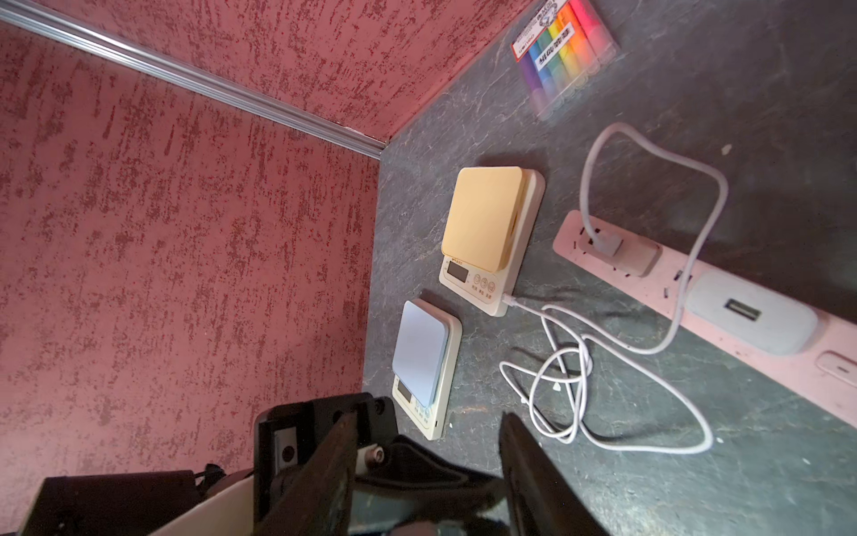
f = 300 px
Is the gripper's right side, from the camera's view, the side facing the white charger?
=> yes
Should a rope on the white charger be pulled rightwards to centre it in the frame?
=> no
